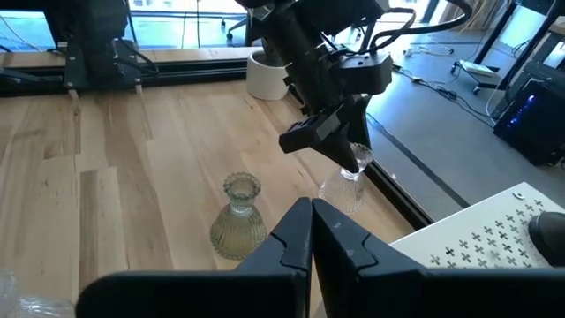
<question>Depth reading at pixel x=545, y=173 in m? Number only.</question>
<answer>2.16</answer>
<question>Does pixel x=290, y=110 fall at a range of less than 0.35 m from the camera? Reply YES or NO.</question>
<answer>NO</answer>
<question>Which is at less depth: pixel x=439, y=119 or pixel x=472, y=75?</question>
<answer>pixel x=439, y=119</answer>
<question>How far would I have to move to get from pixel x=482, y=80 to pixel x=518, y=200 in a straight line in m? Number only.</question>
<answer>3.57</answer>
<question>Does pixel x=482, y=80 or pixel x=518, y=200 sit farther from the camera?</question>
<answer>pixel x=482, y=80</answer>
